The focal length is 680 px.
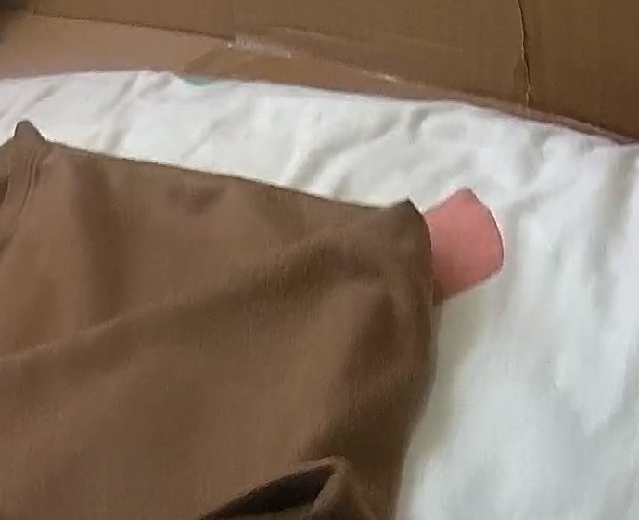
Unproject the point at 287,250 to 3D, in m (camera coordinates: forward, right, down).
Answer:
(0.251, -0.011, -0.004)

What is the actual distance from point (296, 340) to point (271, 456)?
4.3cm

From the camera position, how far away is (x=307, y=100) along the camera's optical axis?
359mm

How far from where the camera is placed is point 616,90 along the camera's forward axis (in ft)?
1.039

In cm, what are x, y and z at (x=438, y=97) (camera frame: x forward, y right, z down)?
(38.0, 6.4, -9.2)

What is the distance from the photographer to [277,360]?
0.721 feet

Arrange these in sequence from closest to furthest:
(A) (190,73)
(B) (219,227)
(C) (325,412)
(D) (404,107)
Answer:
(C) (325,412) → (B) (219,227) → (D) (404,107) → (A) (190,73)

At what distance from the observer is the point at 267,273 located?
0.245 metres

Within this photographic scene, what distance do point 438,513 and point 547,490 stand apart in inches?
1.26

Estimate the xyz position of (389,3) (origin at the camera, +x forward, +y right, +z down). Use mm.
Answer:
(385, 38, -150)

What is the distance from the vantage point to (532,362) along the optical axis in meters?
0.213

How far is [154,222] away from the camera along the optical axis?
0.287 m

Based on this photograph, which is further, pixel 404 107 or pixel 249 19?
pixel 249 19

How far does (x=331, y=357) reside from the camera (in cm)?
21.5

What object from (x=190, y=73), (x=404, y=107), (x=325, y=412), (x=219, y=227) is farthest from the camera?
(x=190, y=73)

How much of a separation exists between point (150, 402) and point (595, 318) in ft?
0.489

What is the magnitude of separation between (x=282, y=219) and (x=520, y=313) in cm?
9.8

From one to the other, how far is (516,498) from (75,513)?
0.131 m

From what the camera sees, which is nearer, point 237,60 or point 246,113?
point 246,113

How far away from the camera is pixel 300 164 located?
316 mm

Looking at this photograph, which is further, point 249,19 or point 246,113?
point 249,19

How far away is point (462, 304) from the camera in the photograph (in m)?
0.235

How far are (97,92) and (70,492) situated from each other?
11.64 inches
